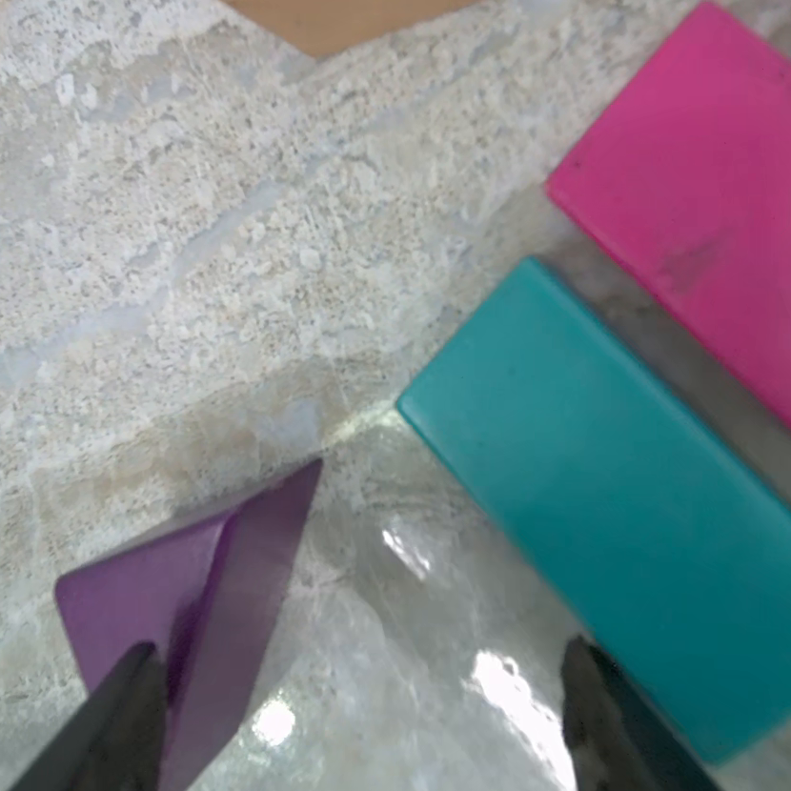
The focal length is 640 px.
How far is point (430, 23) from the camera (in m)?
0.11
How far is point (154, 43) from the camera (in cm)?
13.1
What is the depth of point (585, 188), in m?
0.09
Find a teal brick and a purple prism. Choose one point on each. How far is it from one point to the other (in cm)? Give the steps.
Teal brick: at (636, 500), depth: about 8.5 cm
Purple prism: at (192, 599), depth: about 9.6 cm
Offset across the image: about 6.4 cm
Depth offset = 9.6 - 8.5 = 1.1 cm
Straight-line distance = sqrt(offset across the image^2 + depth offset^2) = sqrt(6.4^2 + 1.1^2) = 6.5 cm
